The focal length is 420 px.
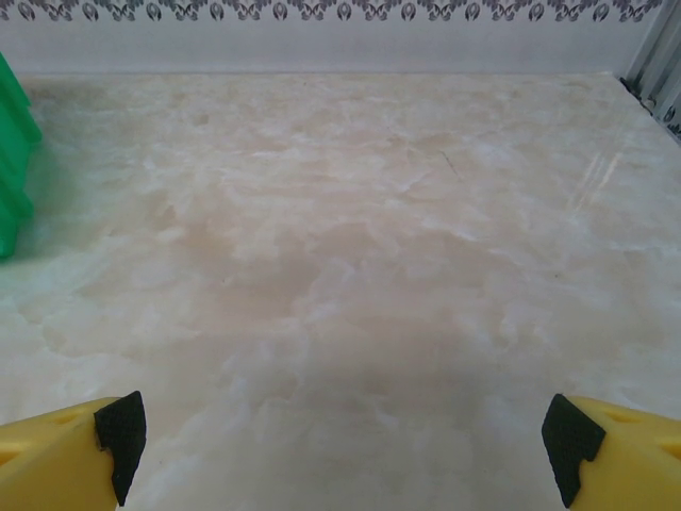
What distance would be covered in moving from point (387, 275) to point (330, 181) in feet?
0.291

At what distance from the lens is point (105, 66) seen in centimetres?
41.1

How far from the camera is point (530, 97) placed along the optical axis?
366 mm

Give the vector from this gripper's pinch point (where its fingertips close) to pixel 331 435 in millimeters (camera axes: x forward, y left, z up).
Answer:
(80, 4, -38)

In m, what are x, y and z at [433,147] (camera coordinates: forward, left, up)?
(0.313, -0.070, 0.084)

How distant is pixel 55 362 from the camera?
0.638ft

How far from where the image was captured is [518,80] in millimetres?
387

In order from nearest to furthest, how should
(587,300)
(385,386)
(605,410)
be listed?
(605,410) < (385,386) < (587,300)

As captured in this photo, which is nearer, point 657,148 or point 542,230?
point 542,230

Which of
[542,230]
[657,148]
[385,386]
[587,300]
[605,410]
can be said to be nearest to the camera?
[605,410]

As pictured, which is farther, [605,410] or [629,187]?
[629,187]

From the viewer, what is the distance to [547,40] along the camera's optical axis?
0.400 meters

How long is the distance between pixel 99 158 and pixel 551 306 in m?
0.315

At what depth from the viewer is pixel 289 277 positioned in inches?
9.04

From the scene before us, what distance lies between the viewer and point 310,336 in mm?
204

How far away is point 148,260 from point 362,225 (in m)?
0.126

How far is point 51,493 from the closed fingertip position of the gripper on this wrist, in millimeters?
54

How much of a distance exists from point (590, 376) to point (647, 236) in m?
0.116

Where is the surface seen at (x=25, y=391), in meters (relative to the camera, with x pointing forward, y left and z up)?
(0.185, 0.141, -0.059)

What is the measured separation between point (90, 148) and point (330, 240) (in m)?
0.206

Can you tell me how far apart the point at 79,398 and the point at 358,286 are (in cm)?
14.0

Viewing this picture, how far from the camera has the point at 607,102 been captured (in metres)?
0.361

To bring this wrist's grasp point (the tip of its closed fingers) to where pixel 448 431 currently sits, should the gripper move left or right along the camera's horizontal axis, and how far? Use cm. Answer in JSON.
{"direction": "right", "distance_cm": 4.4}

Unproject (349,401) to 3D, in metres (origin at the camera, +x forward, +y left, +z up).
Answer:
(0.183, -0.004, -0.062)

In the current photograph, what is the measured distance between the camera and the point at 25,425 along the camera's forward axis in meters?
0.076

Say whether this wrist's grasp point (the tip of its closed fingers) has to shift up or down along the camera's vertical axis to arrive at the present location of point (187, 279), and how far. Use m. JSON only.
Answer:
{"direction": "up", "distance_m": 0.025}

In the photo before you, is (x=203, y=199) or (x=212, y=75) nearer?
(x=203, y=199)
